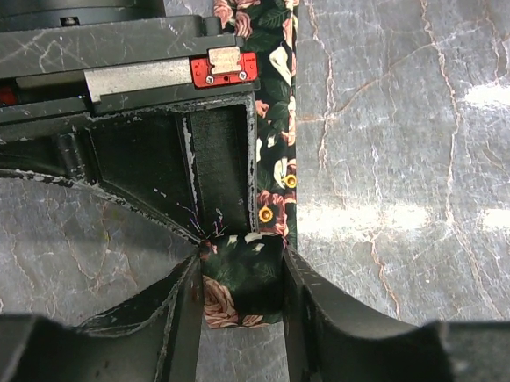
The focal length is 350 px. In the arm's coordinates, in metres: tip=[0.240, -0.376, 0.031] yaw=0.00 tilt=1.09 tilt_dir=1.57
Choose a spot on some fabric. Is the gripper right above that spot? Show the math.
Fabric: pixel (242, 277)
Where the gripper would land: (242, 255)
Gap right in the image ≈ 0.000 m
Gap up in the image ≈ -0.010 m
Image right, in the arm's axes = (cos(yaw), sin(yaw)) = (cos(0.00), sin(0.00)) = (1.000, 0.000)
Image up, in the arm's axes = (-sin(yaw), cos(yaw)) = (0.000, 1.000)
Move = gap right · image right + gap up · image up = 0.000 · (1.000, 0.000) + (-0.010) · (0.000, 1.000) = (0.000, -0.010) m
Goal = tip + move = (0.240, -0.376) + (0.000, -0.010) = (0.240, -0.386) m
Length of the move = √(0.000² + (-0.010)²) = 0.010 m
Lined up (within 0.02 m)? 0.010 < 0.02, so yes
